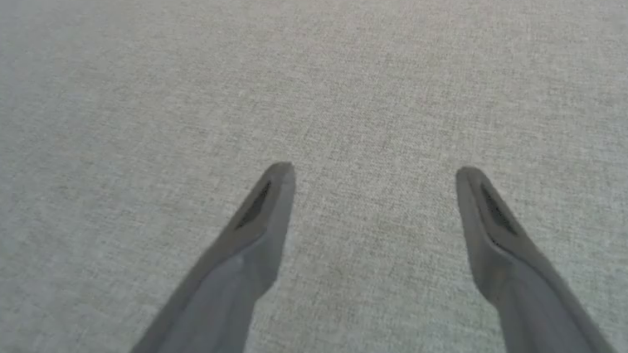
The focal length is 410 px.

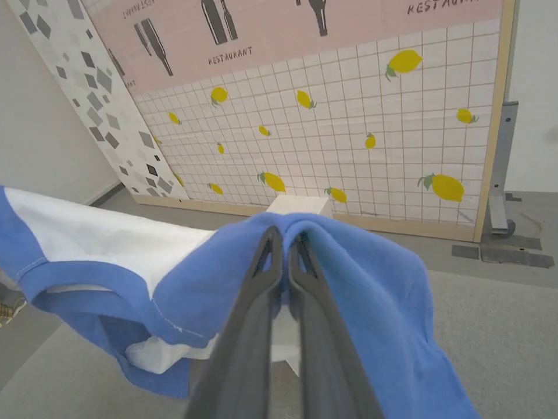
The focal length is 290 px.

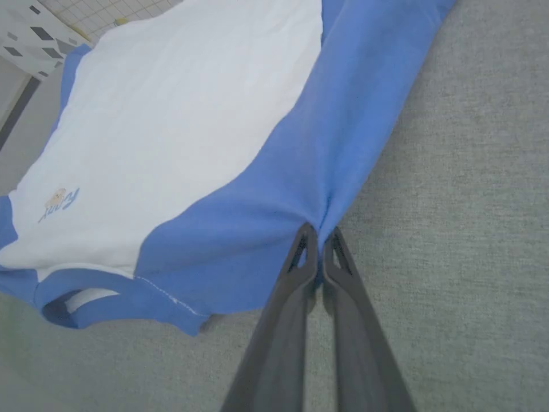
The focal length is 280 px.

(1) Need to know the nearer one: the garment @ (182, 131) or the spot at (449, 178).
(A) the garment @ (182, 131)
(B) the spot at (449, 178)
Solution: (B)
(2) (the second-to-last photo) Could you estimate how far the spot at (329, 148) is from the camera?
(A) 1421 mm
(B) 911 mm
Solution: (B)
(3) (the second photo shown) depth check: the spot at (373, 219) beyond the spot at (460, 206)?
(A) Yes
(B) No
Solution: (A)
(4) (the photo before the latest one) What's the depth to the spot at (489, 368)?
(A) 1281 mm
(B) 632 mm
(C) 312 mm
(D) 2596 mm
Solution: (C)
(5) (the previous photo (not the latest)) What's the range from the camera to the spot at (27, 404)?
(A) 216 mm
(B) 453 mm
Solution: (B)
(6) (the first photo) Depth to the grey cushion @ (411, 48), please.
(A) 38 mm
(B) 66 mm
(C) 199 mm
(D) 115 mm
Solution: (C)
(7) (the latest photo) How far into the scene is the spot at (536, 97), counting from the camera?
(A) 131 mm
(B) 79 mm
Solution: (A)
